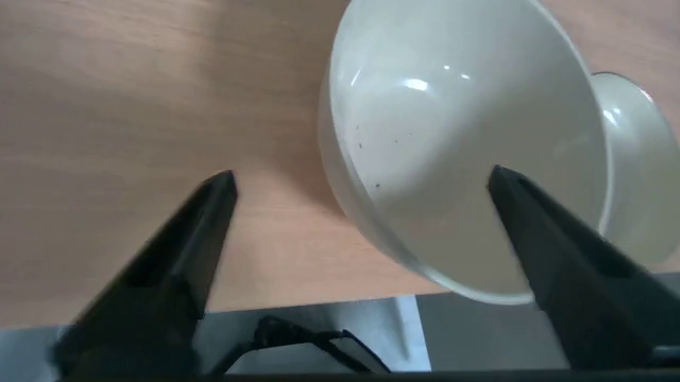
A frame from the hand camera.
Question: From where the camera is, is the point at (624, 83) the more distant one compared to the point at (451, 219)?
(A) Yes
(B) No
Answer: A

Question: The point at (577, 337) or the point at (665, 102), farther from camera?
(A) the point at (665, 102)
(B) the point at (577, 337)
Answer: A

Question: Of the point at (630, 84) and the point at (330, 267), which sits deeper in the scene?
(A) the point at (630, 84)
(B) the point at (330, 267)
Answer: A

